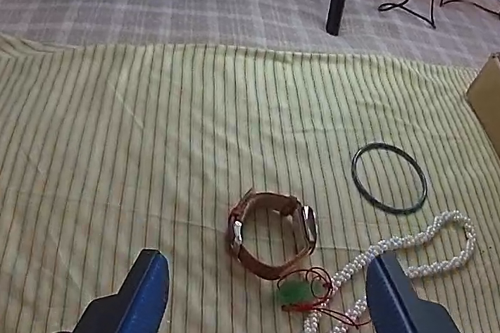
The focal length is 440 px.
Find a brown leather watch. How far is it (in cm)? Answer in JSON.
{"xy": [287, 206], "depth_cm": 29.5}
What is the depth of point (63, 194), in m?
0.268
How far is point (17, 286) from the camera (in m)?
0.223
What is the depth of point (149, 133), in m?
0.319
